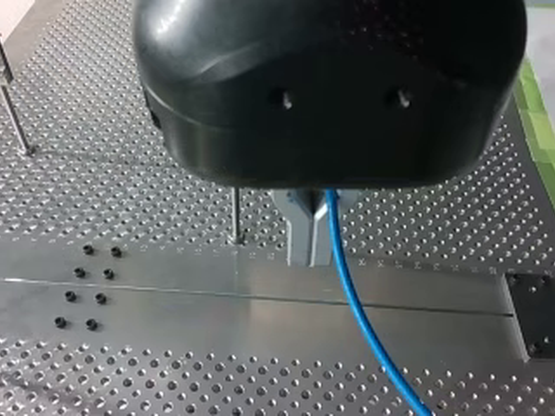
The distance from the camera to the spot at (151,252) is 57.3cm.
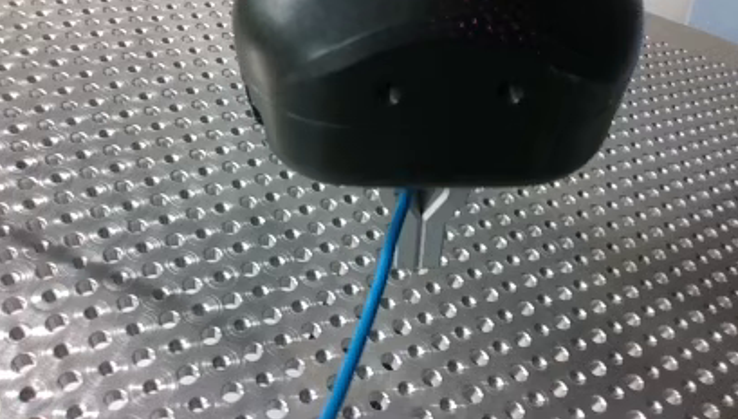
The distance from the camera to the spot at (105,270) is 25.7cm.
